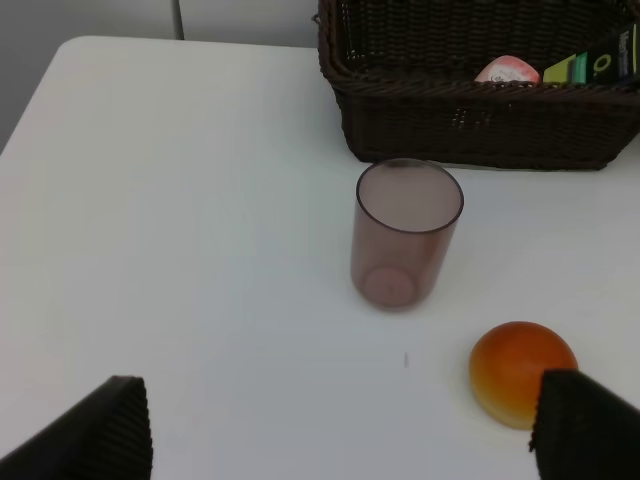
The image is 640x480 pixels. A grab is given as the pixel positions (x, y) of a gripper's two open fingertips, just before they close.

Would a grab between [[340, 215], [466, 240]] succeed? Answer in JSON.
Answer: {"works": true}

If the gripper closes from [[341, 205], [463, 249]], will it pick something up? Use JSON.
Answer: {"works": true}

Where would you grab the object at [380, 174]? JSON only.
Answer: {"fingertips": [[339, 210], [468, 238]]}

